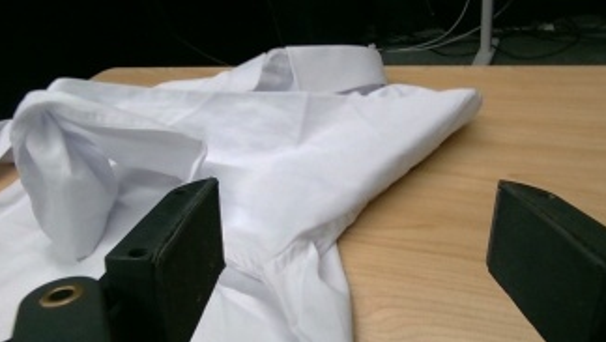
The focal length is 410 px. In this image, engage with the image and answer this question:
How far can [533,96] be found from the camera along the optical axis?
14.09 inches

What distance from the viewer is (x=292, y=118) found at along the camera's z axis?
13.63 inches

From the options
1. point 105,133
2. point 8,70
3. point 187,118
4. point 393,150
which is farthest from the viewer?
point 8,70

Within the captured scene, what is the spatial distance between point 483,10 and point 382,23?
57.9cm

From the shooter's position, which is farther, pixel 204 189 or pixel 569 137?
pixel 569 137

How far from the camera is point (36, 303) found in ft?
0.204

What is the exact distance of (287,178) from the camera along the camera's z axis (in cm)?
30.9

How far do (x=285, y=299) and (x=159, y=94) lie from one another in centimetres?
23.5

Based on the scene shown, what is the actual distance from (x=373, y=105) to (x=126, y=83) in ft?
1.546

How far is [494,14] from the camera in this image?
5.865 feet

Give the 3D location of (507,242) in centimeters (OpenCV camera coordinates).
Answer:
(4.6, 1.6, 8.9)

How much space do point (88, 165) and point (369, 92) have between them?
0.245m

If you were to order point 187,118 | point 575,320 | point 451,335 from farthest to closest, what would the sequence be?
point 187,118 > point 451,335 > point 575,320

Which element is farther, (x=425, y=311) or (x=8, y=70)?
(x=8, y=70)

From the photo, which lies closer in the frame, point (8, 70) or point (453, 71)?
point (453, 71)

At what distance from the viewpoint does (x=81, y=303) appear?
62mm

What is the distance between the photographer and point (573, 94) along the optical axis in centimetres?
34.5

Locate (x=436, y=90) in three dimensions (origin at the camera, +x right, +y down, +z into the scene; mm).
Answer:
(136, -82, 408)

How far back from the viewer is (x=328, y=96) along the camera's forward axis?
1.126ft

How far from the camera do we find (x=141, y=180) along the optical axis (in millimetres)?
392

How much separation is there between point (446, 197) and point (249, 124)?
0.580ft

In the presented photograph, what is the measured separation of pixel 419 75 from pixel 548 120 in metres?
0.150

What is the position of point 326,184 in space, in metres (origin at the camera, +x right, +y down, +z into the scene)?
(0.017, 0.009, 0.285)
